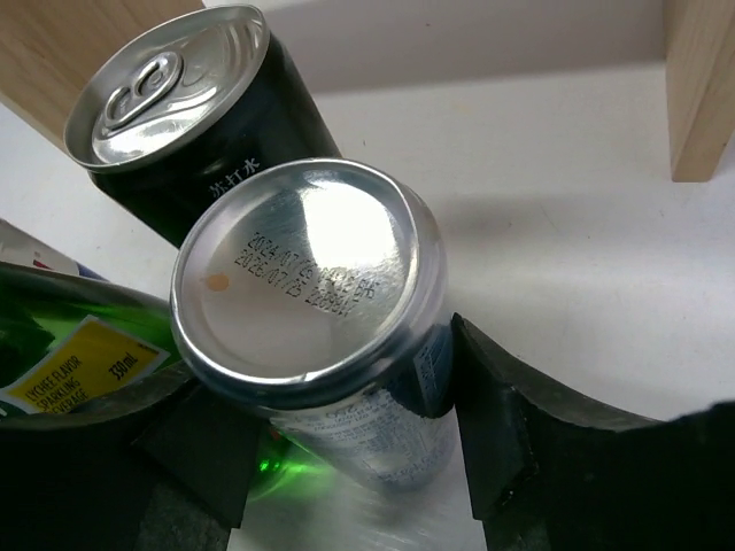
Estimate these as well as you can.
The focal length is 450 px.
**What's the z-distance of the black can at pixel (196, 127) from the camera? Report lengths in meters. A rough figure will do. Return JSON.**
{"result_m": 0.09}

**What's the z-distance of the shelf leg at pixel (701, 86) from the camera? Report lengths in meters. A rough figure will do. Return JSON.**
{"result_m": 0.17}

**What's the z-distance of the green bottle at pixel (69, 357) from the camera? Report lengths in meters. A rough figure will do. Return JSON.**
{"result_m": 0.11}

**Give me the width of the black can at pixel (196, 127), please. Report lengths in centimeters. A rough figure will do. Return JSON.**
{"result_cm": 5}

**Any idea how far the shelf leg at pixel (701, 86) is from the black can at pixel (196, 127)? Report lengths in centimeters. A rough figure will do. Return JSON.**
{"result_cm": 19}

